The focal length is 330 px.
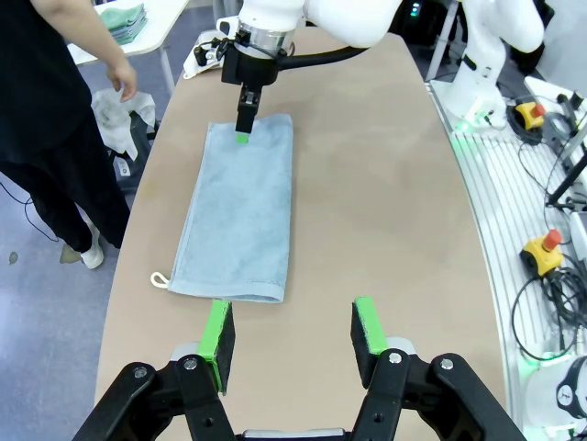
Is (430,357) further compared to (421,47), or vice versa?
(421,47)

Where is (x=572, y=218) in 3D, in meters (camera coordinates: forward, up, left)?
(0.635, 0.023, -0.722)

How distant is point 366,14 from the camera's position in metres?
0.370

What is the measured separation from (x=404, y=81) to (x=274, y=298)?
607 mm

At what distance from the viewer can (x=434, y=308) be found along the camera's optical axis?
0.452m

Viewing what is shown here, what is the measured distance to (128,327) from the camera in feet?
1.416

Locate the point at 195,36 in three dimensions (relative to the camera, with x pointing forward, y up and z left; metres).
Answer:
(2.473, 1.651, 0.834)

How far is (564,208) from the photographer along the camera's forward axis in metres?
0.708

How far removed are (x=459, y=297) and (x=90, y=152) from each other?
3.016ft

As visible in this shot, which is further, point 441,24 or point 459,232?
point 441,24

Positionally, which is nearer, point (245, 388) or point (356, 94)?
point (245, 388)

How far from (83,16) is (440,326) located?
850mm

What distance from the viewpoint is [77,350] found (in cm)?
121.2

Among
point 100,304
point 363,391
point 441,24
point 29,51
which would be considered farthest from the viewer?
point 441,24

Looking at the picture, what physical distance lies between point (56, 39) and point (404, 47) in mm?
898

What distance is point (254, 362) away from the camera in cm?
41.5

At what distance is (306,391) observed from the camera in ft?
1.299

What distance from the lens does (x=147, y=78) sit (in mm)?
2158

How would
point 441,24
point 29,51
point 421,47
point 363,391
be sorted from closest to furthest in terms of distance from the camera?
1. point 363,391
2. point 29,51
3. point 441,24
4. point 421,47

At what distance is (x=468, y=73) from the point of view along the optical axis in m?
0.748

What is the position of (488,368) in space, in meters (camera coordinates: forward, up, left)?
(0.401, -0.210, -0.291)

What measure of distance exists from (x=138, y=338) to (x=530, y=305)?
0.762 meters

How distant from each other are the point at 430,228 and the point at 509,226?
13.35 inches
